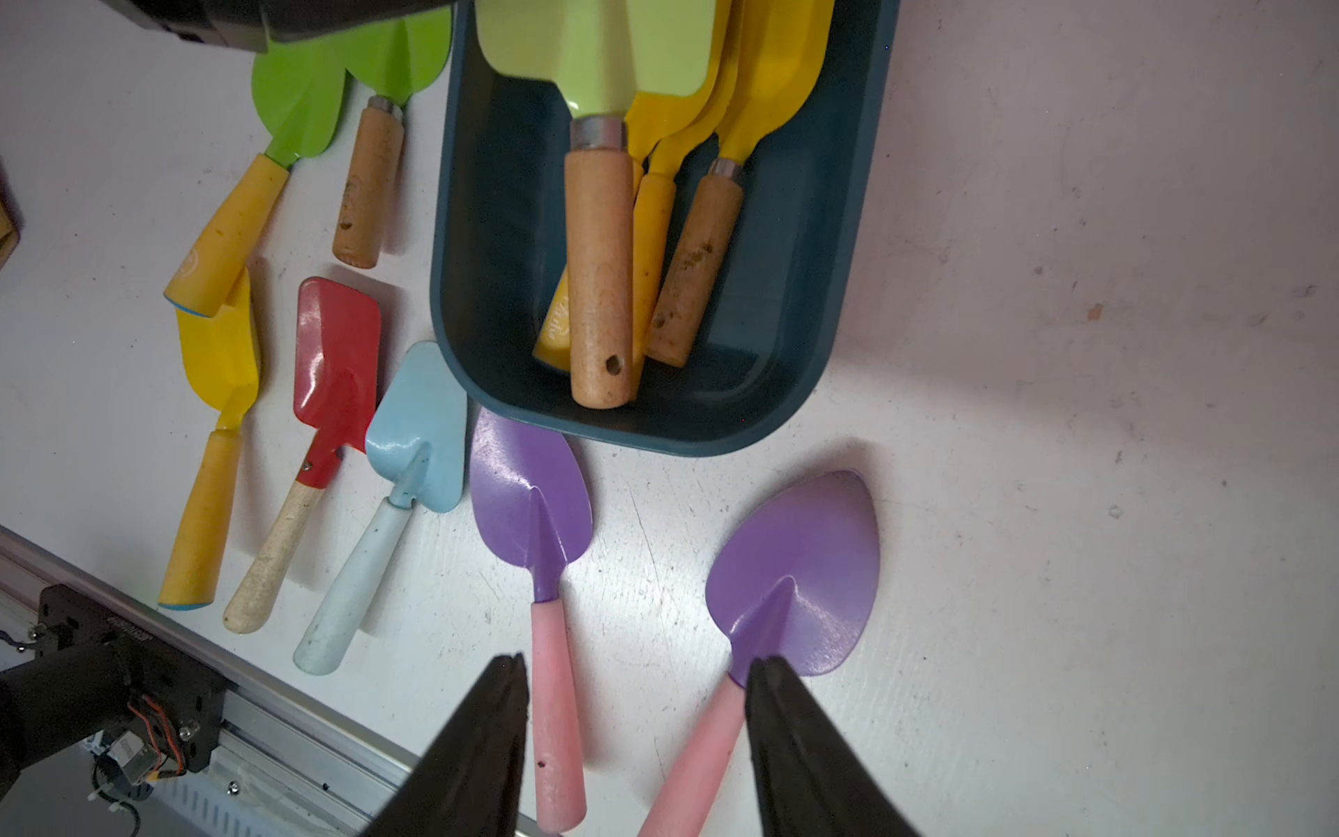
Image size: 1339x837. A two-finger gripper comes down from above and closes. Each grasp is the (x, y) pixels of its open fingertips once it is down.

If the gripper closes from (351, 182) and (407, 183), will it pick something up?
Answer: Yes

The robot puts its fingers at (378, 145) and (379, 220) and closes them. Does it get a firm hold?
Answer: No

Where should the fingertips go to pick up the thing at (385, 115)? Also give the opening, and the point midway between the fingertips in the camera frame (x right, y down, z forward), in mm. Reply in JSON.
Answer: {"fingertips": [[340, 168], [421, 176]], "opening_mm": 57, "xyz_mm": [-154, -131, 269]}

